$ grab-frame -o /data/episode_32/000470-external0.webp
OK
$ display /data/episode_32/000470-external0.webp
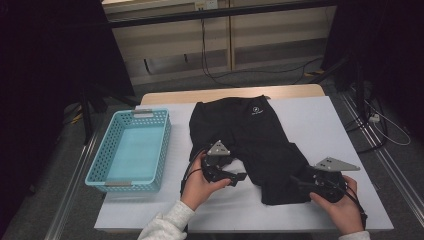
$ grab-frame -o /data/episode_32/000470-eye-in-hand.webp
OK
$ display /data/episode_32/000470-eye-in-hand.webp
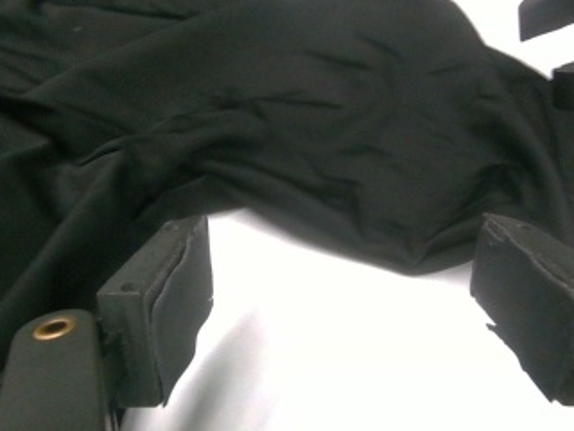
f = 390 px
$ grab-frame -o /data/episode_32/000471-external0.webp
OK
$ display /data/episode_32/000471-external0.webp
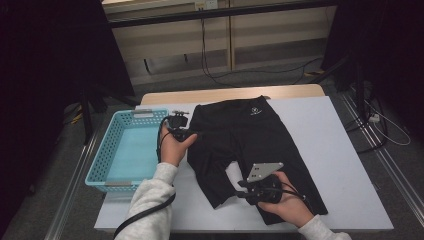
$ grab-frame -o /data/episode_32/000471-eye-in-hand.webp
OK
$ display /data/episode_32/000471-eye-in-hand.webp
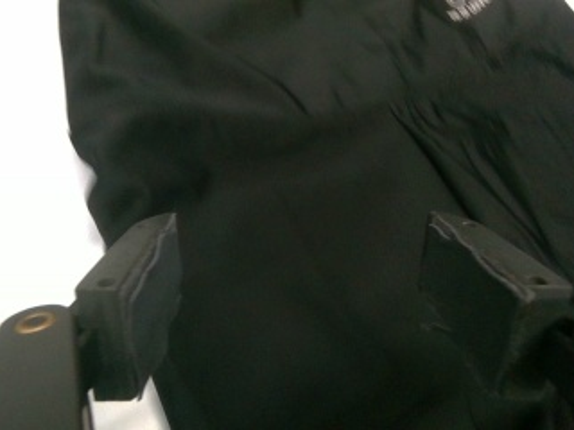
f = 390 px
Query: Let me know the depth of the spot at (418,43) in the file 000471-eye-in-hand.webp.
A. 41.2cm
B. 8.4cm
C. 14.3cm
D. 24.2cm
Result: D
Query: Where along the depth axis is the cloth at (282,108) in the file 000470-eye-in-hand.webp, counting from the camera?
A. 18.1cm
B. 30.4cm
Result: A
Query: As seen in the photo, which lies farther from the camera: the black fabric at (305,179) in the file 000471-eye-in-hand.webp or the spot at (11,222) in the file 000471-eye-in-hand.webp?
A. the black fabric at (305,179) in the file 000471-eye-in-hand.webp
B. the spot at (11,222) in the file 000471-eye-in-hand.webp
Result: A
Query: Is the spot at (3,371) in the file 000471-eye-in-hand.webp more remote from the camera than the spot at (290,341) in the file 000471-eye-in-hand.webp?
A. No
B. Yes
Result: A
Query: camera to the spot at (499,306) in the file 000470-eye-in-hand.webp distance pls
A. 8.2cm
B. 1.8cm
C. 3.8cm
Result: A
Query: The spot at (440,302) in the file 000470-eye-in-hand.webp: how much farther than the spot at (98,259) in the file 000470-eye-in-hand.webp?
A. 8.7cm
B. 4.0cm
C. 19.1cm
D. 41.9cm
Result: B
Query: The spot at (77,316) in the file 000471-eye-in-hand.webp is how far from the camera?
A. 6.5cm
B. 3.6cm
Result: A
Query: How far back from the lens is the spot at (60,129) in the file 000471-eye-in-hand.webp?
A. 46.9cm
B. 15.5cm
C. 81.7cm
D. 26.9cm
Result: B
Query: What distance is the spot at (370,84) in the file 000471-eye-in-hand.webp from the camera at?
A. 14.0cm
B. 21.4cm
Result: B
